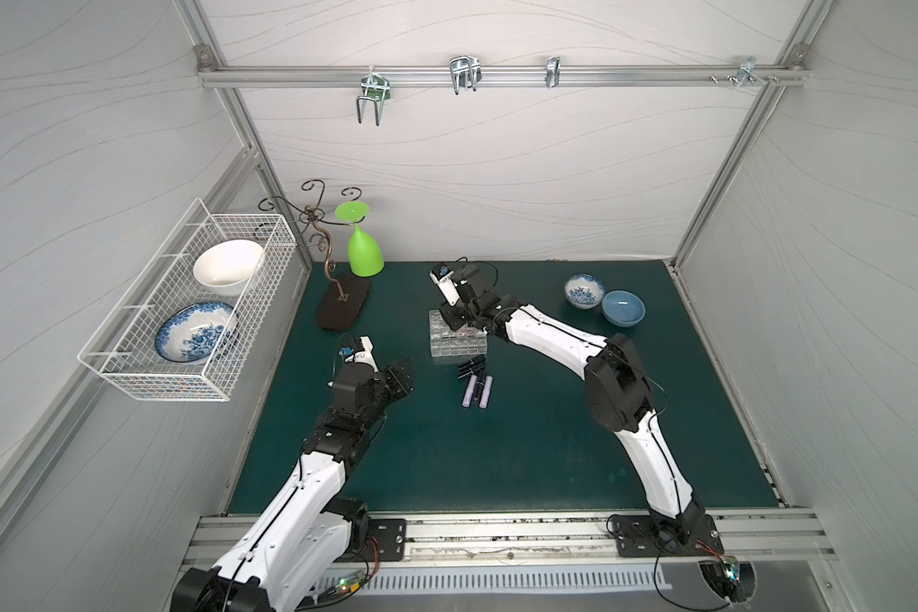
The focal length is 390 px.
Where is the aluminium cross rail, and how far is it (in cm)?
(787, 73), 80.9 cm
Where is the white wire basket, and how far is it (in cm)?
(184, 326), 64.6 cm
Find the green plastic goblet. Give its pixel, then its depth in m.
(365, 259), 0.936 m
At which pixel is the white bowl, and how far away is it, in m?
(236, 261), 0.736 m
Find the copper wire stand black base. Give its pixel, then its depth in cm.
(339, 306), 111.1 cm
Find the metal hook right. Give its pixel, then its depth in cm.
(746, 69), 78.8 cm
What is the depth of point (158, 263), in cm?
67.5
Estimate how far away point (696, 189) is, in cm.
108.2
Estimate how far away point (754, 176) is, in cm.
95.0
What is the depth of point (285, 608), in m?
0.473
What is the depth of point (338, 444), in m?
0.586
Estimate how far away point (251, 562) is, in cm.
42.8
